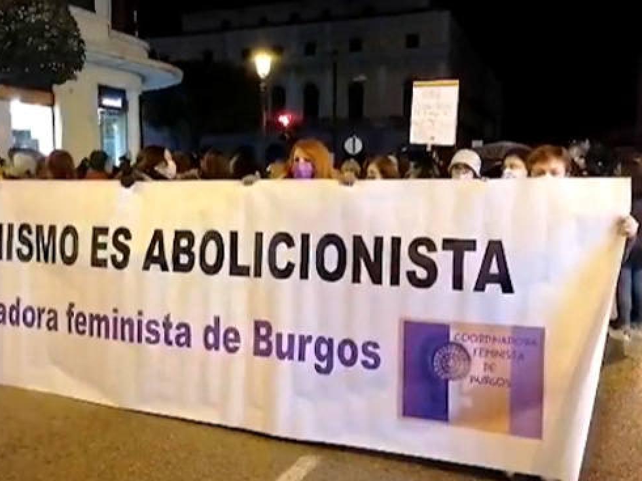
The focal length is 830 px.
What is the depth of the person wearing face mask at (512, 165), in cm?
513.7
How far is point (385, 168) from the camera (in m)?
6.311
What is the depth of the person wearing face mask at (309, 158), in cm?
566.8
